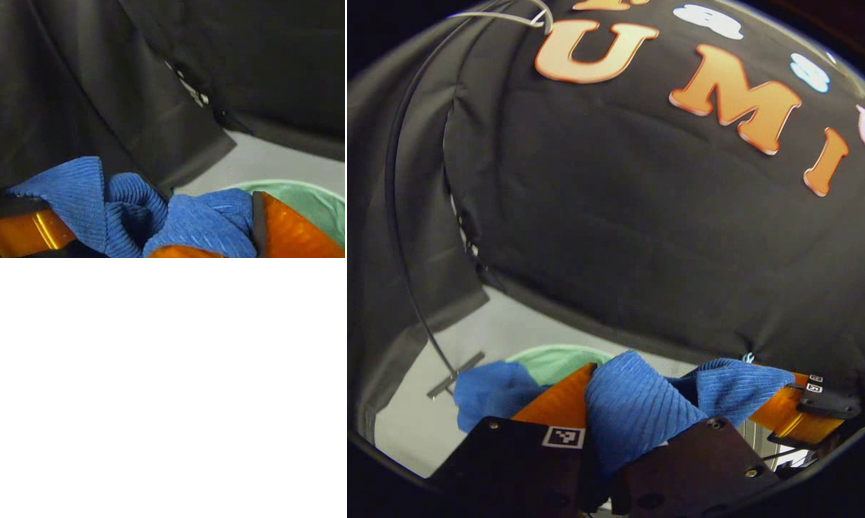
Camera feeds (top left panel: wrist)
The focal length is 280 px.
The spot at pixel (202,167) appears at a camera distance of 107.8 cm.
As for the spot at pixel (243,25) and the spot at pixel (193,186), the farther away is the spot at pixel (193,186).
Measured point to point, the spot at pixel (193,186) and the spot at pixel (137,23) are 75.2 cm apart.
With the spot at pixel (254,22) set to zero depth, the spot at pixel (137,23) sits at 26.9 cm.
